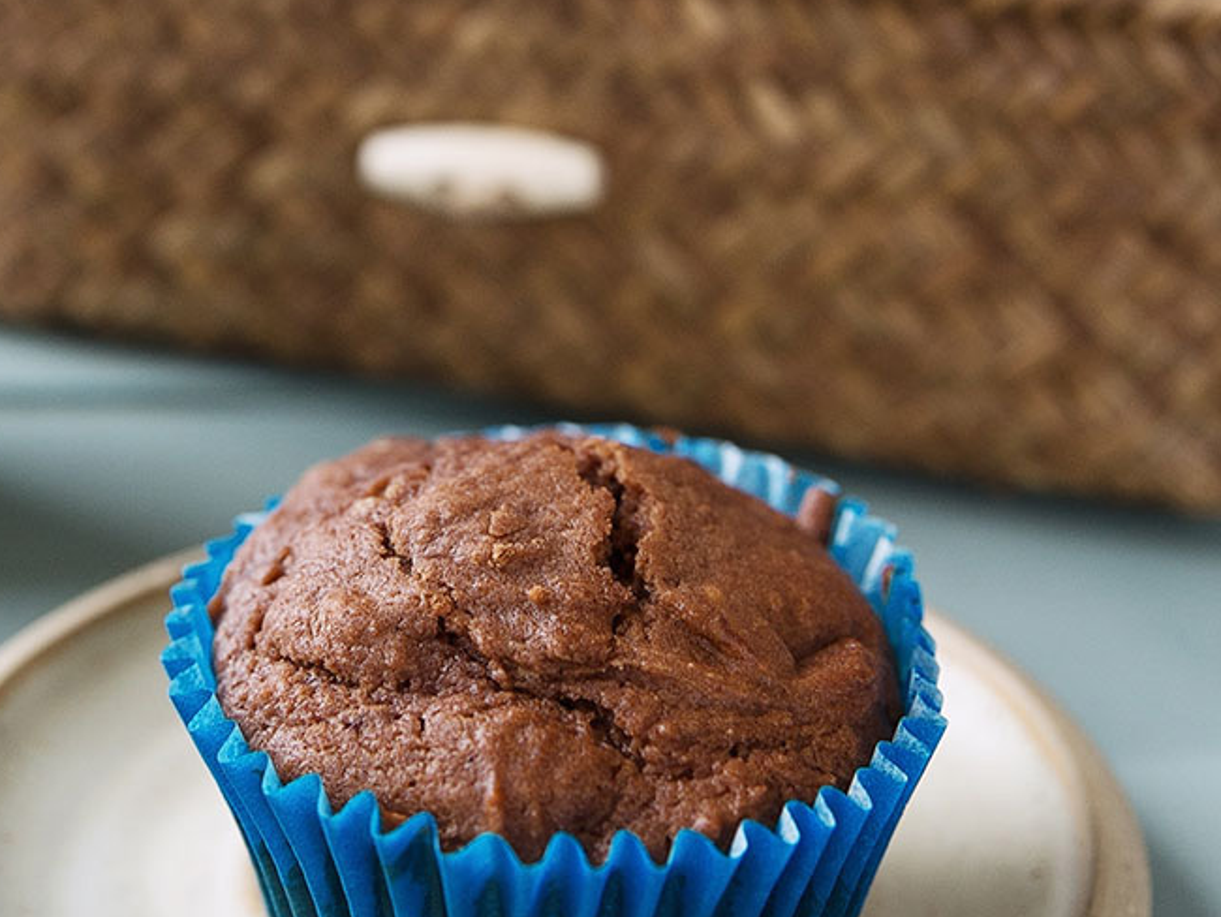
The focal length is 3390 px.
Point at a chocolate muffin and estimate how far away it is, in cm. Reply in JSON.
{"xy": [551, 641], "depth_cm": 36.1}
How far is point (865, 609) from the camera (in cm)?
38.3
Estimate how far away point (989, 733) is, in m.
0.41
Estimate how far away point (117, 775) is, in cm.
40.9
